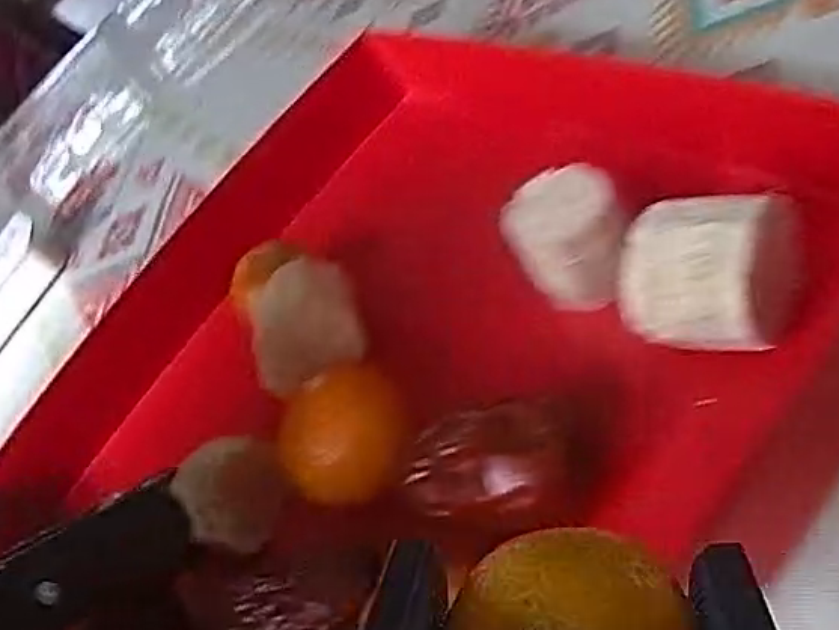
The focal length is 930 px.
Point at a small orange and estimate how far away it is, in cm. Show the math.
Pixel: (342, 431)
Opposite edges: (295, 486), (395, 386)
Apparent size = √((395 - 295)² + (486 - 386)²) = 141 px
True size ≈ 3.6 cm
Depth = focal length · true size / apparent size = 930 · 3.6 / 141 = 23.7 cm
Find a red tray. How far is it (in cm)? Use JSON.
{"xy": [392, 166], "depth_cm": 32.5}
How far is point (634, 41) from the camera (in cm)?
31.4
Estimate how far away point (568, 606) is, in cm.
10.4
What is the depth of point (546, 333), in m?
0.244
